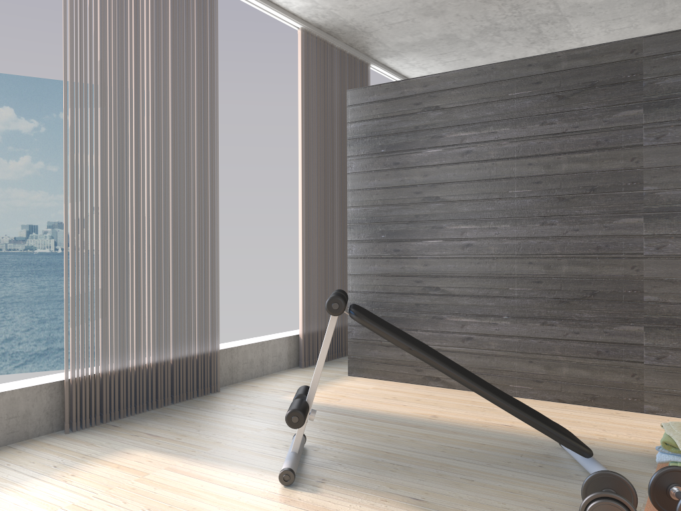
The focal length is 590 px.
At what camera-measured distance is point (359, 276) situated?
14.3ft

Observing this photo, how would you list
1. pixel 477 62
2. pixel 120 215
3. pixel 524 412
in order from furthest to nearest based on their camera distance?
1. pixel 477 62
2. pixel 120 215
3. pixel 524 412

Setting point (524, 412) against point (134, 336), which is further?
point (134, 336)

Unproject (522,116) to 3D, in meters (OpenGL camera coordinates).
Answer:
(1.15, 0.87, -3.72)

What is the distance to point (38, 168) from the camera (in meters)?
29.5

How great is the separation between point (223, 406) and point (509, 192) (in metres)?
2.22

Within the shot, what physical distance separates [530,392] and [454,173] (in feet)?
4.90

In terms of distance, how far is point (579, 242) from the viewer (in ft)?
11.6

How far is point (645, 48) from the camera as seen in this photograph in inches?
132

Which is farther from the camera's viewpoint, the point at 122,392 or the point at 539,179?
the point at 539,179

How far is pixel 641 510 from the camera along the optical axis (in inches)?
82.5

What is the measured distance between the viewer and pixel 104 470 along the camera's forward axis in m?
2.50

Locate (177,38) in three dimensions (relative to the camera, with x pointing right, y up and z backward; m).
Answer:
(-1.01, 1.35, -3.66)

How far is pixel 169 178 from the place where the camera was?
11.9 feet

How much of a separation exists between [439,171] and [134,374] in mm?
2334

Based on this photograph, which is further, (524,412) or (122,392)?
(122,392)

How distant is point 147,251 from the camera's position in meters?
3.46

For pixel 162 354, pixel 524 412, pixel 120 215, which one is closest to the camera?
pixel 524 412

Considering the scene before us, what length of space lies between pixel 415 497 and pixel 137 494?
105cm

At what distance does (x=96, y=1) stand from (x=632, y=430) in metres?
3.61

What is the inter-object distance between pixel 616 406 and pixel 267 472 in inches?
84.3

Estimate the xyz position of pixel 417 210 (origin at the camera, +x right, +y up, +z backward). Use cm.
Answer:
(54, 31, -411)

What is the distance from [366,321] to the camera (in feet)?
7.79
